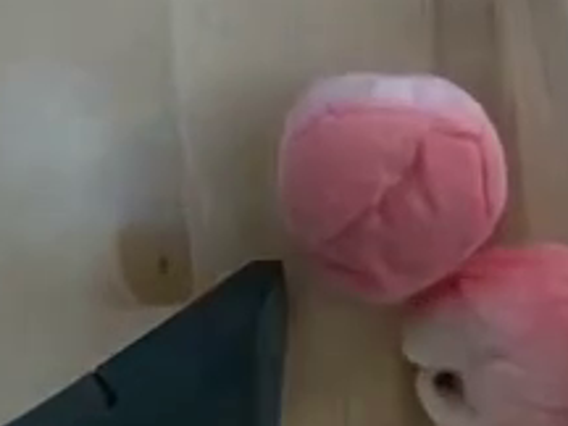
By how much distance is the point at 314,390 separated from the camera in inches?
4.49

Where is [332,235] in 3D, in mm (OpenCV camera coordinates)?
(6, 2, 96)

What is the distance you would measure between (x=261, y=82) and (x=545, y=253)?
0.138ft

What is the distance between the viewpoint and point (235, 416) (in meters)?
0.083

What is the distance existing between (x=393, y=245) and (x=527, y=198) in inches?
1.05

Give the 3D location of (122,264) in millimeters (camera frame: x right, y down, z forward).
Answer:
(-20, 6, 114)

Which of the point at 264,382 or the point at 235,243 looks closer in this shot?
the point at 264,382

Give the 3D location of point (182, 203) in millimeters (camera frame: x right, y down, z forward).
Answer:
(-12, -1, 113)

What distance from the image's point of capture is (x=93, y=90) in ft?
0.369

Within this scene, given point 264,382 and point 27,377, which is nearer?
point 264,382

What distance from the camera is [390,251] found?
0.314ft

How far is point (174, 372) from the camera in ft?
0.251

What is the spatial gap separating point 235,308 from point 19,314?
0.036m

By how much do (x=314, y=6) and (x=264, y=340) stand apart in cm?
4.5

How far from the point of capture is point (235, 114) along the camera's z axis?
0.112 metres

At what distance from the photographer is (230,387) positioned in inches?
3.18

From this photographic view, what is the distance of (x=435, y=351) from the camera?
0.101m

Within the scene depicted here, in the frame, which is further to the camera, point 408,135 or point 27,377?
point 27,377

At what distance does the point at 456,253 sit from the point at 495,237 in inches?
0.70

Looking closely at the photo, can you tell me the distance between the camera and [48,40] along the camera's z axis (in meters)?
0.112
